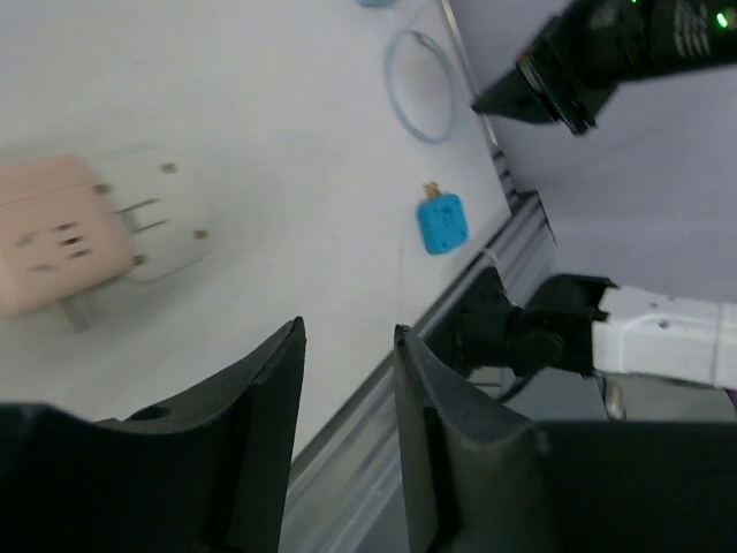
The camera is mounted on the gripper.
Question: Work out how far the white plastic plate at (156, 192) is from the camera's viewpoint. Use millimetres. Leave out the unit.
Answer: 243

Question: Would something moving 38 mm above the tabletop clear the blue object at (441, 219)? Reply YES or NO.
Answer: YES

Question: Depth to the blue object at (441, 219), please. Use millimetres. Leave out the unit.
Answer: 460

